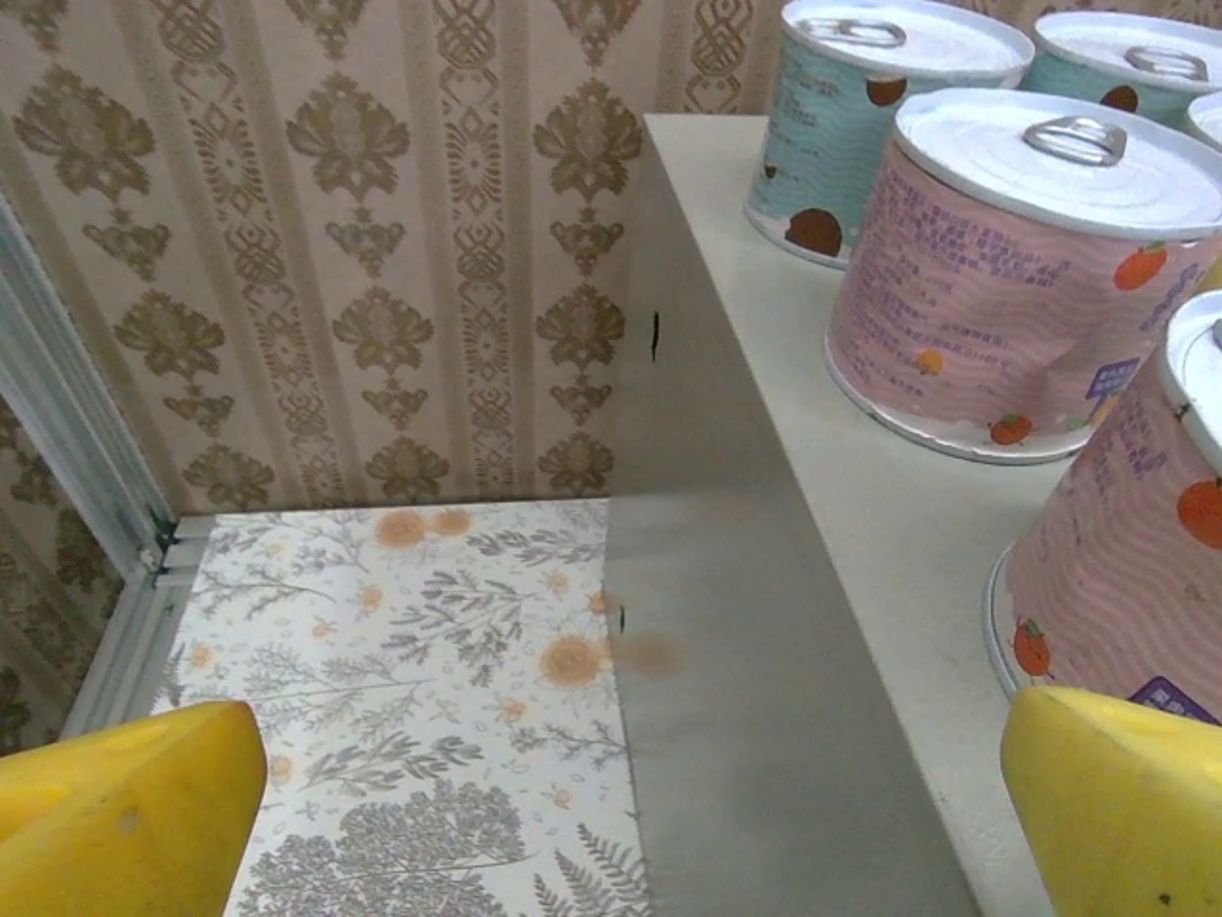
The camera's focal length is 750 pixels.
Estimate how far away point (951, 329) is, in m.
0.164
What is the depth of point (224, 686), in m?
0.494
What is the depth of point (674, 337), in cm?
28.8
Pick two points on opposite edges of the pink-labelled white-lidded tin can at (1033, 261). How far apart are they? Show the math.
Real size ≈ 9.5 cm
Edge pixels: (969, 458), (1086, 102)
Size in pixels = √((1086 - 969)² + (458 - 102)²) = 375 px
